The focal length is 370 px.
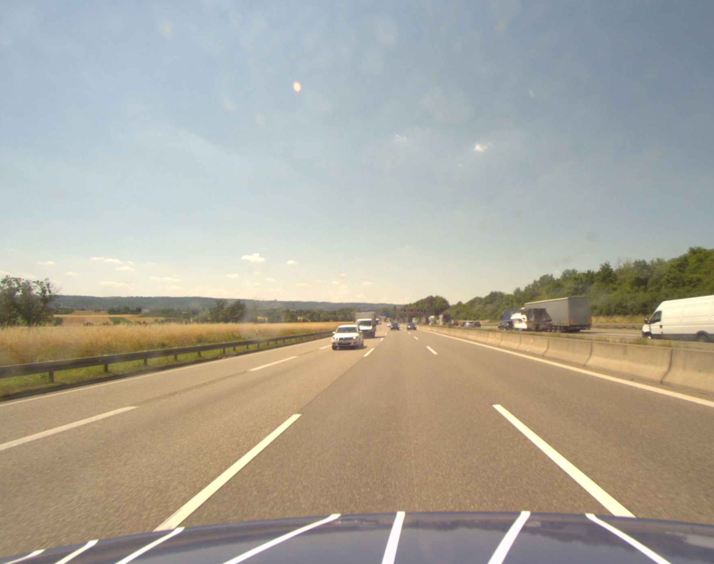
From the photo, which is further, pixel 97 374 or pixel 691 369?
pixel 97 374

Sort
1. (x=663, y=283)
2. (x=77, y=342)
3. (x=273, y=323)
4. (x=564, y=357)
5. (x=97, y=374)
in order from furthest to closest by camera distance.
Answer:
(x=663, y=283) → (x=273, y=323) → (x=77, y=342) → (x=97, y=374) → (x=564, y=357)

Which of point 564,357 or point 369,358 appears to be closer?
point 564,357

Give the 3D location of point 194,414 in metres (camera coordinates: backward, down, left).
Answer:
(-7.64, 2.71, 3.22)

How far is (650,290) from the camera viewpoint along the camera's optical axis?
50352mm

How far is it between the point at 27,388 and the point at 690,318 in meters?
26.6

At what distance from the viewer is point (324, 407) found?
7.50 meters

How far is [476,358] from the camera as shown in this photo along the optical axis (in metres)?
15.5

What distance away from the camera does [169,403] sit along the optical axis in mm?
8882

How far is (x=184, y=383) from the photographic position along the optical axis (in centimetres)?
1230

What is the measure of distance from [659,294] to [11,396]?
64.5 meters

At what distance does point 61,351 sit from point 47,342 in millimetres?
573

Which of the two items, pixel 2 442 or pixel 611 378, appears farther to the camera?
pixel 611 378

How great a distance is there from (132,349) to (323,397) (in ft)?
48.5

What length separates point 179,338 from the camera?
23.5m

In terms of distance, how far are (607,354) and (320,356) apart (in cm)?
1421

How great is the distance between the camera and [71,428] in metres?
7.02

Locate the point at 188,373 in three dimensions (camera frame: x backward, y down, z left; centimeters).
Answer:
(-1505, 368, 646)

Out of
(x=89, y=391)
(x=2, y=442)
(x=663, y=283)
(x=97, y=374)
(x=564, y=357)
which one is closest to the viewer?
(x=2, y=442)

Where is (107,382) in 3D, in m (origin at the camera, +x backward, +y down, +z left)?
(-12.87, 3.40, 8.06)

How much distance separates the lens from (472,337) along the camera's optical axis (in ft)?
96.3

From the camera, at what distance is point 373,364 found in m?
15.1

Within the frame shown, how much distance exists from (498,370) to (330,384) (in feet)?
17.8
